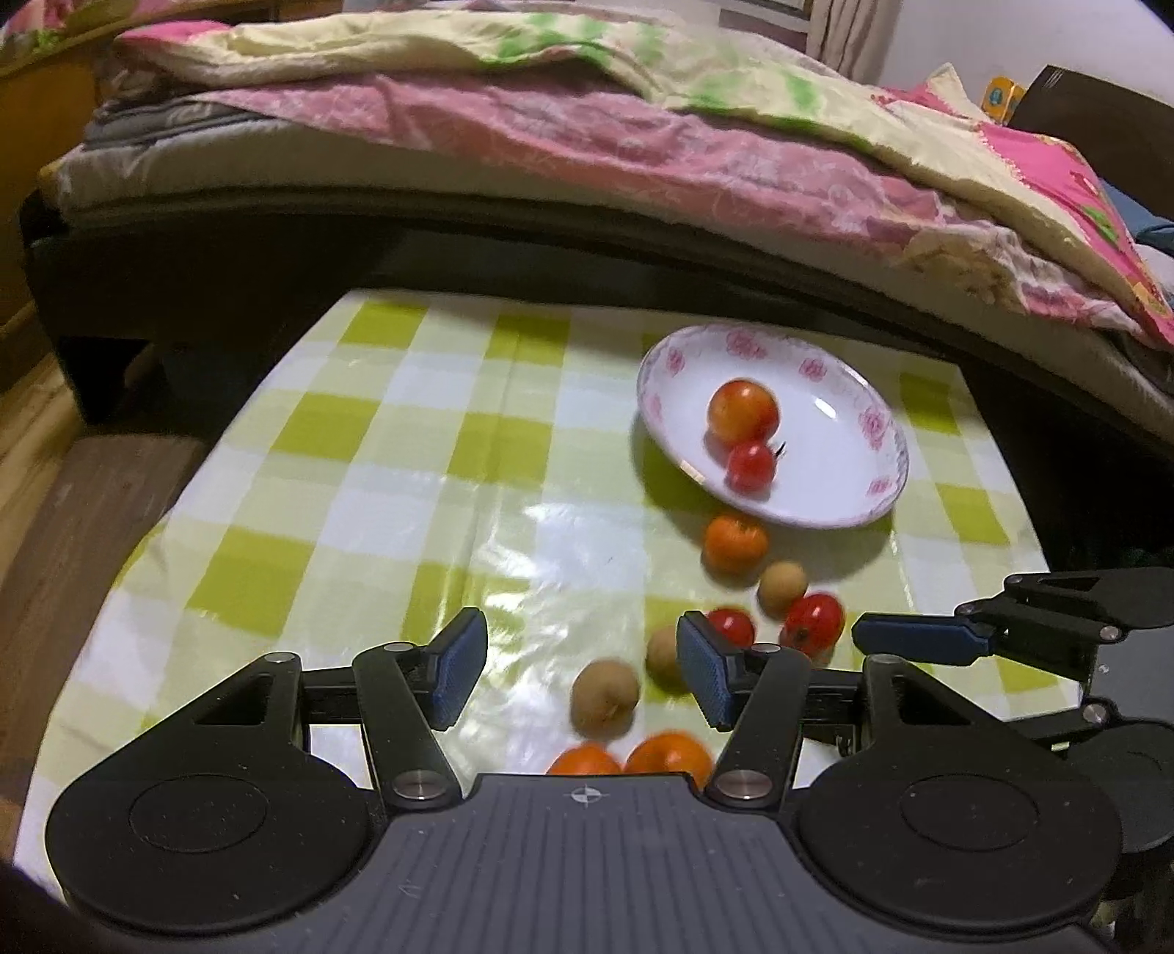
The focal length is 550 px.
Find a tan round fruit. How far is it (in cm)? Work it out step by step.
Position in the image: (781, 585)
Edge pixels: (761, 608), (799, 564)
Span in pixels = sqrt((799 - 761)**2 + (608 - 564)**2) = 58 px
Physical span ~ 3.0 cm
Depth = focal length * physical span / span in pixels = 550 * 3.0 / 58 = 28.4 cm
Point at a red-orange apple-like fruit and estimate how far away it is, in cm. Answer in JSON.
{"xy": [744, 410], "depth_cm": 30.6}
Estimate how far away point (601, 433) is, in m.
0.336
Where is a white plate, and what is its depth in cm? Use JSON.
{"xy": [867, 456], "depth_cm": 33.3}
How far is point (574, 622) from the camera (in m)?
0.251
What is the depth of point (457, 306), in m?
0.403
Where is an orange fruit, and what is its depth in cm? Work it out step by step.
Position in the image: (734, 542)
Edge pixels: (724, 575), (743, 520)
Span in pixels = sqrt((743 - 724)**2 + (575 - 520)**2) = 58 px
Physical span ~ 3.0 cm
Depth = focal length * physical span / span in pixels = 550 * 3.0 / 58 = 28.4 cm
